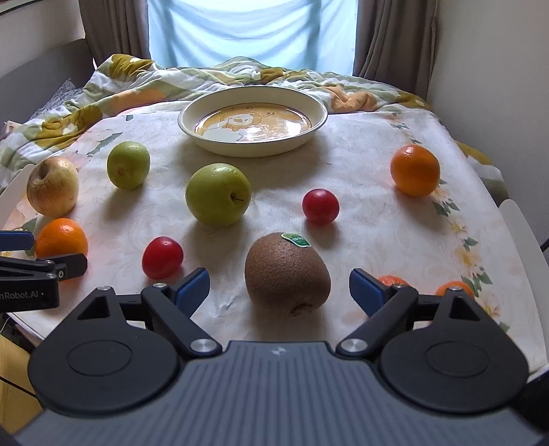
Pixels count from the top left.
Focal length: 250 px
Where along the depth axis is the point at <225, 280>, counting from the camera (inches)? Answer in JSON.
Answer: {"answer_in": 6.9}
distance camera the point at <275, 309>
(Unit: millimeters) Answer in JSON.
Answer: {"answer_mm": 142}
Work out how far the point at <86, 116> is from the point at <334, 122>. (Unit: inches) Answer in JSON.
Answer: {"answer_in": 37.7}
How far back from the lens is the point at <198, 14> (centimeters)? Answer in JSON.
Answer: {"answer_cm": 114.7}
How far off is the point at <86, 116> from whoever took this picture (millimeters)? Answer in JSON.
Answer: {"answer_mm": 754}
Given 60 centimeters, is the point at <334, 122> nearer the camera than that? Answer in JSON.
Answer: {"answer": true}
